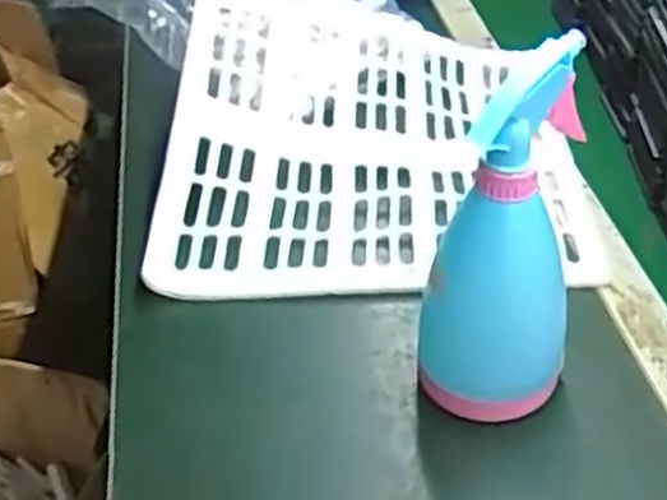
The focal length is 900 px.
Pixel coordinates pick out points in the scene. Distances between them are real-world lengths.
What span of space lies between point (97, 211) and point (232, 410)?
0.480m

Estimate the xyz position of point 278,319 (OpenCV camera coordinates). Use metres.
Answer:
(-0.032, 0.043, 0.579)

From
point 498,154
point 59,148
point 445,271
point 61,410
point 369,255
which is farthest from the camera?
point 59,148

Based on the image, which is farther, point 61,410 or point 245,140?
point 61,410

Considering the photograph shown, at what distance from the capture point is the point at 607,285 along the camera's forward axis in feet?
1.903

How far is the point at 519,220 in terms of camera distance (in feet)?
1.462

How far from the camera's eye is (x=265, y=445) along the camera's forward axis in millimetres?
507

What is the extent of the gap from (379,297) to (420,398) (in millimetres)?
88

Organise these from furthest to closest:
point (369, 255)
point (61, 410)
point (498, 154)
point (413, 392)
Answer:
point (61, 410), point (369, 255), point (413, 392), point (498, 154)

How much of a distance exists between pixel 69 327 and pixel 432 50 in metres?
0.441

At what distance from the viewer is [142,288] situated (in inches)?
23.12

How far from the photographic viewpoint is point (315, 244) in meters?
0.626

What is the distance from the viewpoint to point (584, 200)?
65.4 centimetres

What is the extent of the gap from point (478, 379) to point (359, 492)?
85mm

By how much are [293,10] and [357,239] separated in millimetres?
251

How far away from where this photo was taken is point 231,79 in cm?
71.1

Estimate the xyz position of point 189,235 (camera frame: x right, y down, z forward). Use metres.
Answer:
(-0.091, -0.010, 0.626)

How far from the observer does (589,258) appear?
60.0 centimetres

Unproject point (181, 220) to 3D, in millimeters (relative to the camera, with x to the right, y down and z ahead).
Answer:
(-97, -20, 629)

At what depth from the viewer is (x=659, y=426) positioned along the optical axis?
0.491 metres

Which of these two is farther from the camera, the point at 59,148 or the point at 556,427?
the point at 59,148

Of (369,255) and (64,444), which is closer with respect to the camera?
(369,255)

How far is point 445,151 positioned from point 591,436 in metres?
0.277
